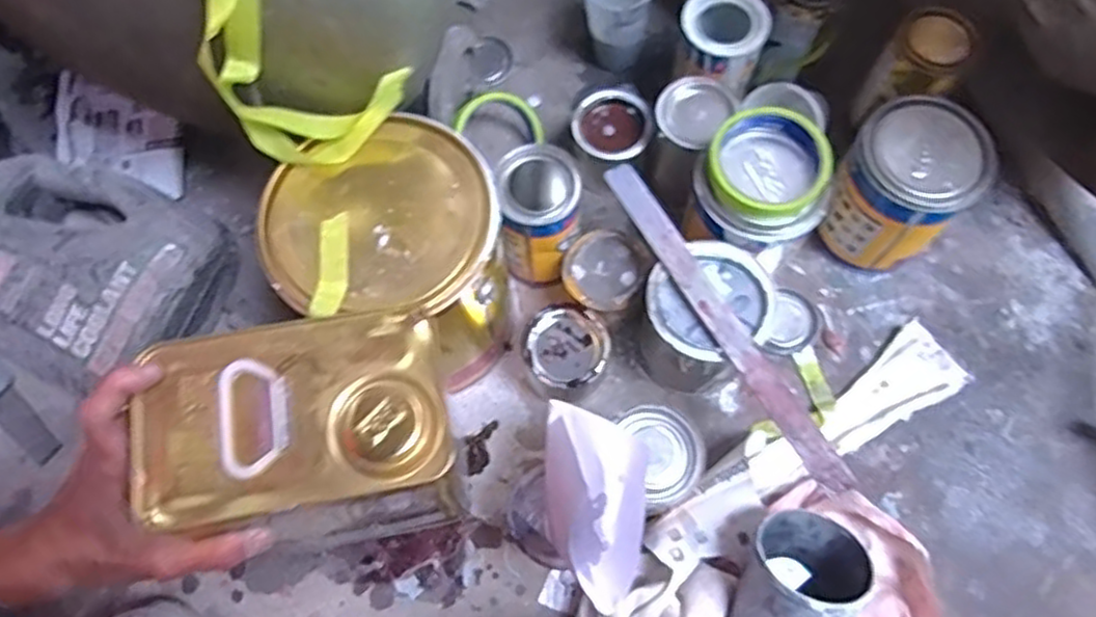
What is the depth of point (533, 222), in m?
0.614
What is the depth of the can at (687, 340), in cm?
61.3
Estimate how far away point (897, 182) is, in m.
0.591
